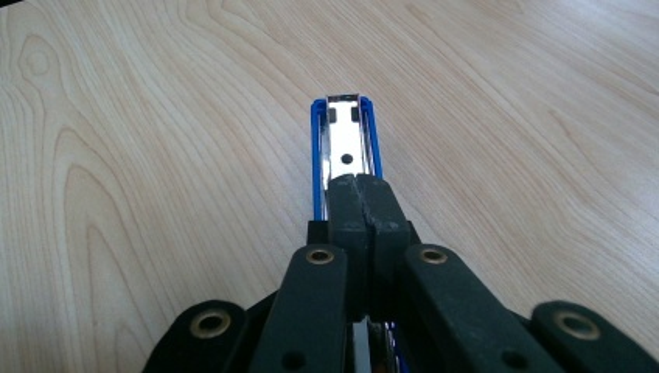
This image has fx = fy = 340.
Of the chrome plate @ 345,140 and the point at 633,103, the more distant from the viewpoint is the point at 633,103.
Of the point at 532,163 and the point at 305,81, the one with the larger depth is the point at 305,81.
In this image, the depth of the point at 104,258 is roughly 14.5 cm.
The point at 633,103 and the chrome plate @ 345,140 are 16.8 cm apart.
